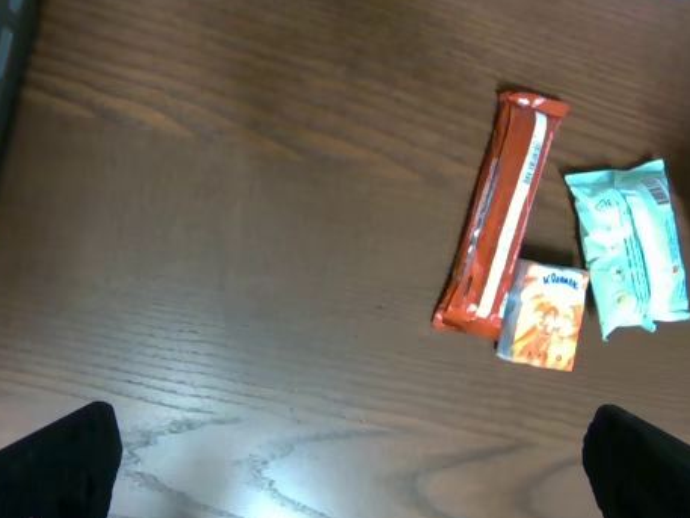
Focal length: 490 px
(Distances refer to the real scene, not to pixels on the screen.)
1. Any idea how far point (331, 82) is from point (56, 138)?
approximately 18.0 centimetres
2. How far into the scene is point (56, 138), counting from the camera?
approximately 30.7 centimetres
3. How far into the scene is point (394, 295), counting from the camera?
approximately 35.3 centimetres
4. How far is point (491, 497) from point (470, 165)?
approximately 25.5 centimetres
